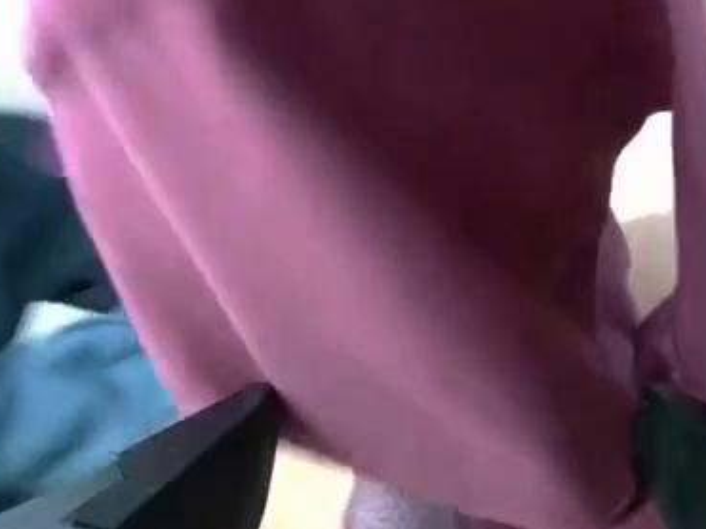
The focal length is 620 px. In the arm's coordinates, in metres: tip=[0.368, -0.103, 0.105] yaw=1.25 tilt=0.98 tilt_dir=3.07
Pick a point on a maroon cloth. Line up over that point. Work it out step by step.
Maroon cloth: pixel (436, 383)
Spot straight below the gripper: (460, 419)
Gap right in the picture ≈ 0.001 m
Gap up in the picture ≈ 0.000 m
Picture right, in the arm's axes = (cos(yaw), sin(yaw)) = (cos(1.25), sin(1.25)) = (0.315, 0.949)
Picture up, in the arm's axes = (-sin(yaw), cos(yaw)) = (-0.949, 0.315)
Move = gap right × picture right + gap up × picture up = 0.001 × (0.315, 0.949) + 0.000 × (-0.949, 0.315) = (0.000, 0.001) m
Goal = tip + move = (0.368, -0.103) + (0.000, 0.001) = (0.368, -0.102) m
Distance to move = √(0.000² + 0.001²) = 0.001 m
Lined up before moving (within 0.02 m)? 0.001 < 0.02, so yes
